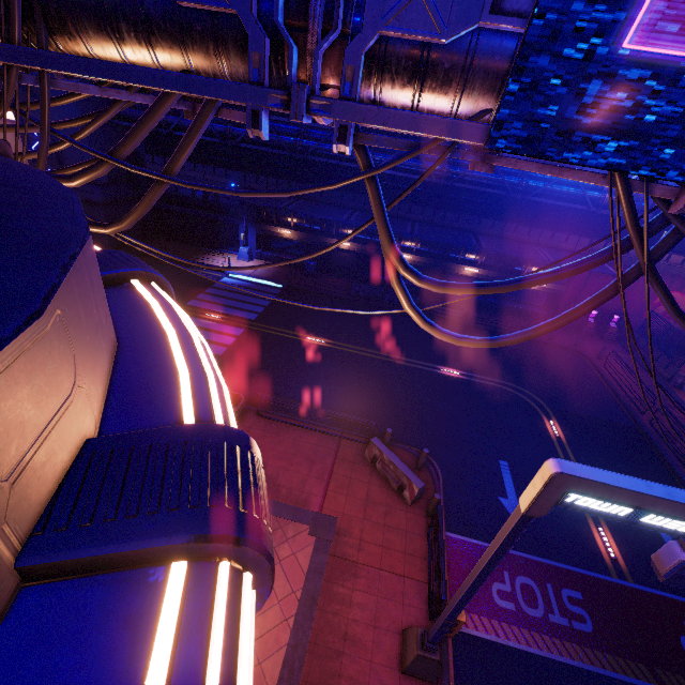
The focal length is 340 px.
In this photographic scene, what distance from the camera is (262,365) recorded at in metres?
17.6

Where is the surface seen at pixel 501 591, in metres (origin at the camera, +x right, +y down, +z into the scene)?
(4.72, 7.40, 10.18)

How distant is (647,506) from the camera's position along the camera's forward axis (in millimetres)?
4543

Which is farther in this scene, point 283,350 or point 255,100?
point 283,350

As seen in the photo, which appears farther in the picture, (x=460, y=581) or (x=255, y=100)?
(x=460, y=581)

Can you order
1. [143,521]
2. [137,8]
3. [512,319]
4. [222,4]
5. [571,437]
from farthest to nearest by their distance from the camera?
1. [512,319]
2. [571,437]
3. [137,8]
4. [222,4]
5. [143,521]

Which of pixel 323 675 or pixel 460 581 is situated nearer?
pixel 323 675

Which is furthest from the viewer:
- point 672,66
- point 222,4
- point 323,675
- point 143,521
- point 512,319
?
point 512,319

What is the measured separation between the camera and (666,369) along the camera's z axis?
22.2 m

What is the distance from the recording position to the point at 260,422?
14.1 m

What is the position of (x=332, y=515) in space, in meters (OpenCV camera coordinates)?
(-0.33, 5.65, 11.20)

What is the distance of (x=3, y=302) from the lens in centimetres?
103

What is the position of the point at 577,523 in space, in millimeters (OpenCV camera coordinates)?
(8564, 6613, 12484)

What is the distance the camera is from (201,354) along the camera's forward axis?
83.0 inches

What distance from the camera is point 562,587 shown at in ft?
34.6

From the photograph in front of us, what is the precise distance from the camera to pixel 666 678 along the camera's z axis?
8.98m

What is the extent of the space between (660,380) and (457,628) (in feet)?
76.3

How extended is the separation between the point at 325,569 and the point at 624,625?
878 centimetres

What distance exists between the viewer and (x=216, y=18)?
4082mm

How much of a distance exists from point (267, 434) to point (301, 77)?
39.2 feet

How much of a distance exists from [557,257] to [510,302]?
616cm

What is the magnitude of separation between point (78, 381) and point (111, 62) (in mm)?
4796

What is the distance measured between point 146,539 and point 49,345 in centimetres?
69
